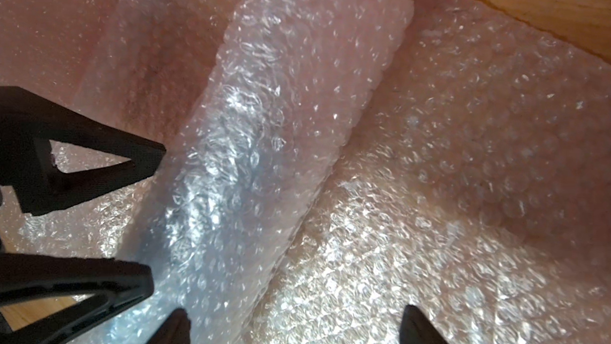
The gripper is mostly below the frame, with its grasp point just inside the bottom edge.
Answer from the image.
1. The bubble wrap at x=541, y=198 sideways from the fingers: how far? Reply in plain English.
10.6 centimetres to the right, approximately.
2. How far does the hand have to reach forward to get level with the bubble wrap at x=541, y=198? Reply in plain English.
Approximately 5.7 centimetres.
